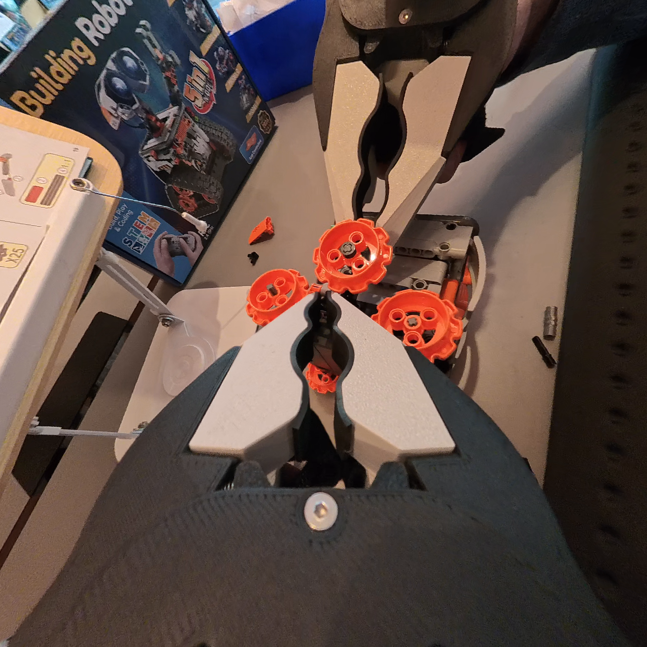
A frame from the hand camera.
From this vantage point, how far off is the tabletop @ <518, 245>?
Somewhere near 24.1 centimeters.
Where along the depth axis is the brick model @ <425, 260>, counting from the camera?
Estimated at 16.2 centimeters.
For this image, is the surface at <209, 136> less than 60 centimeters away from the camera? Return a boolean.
True
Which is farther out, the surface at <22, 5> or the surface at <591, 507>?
It's the surface at <22, 5>.
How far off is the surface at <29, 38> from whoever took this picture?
It's roughly 23.5 centimeters from the lens.
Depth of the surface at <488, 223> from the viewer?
About 25.8 centimeters.
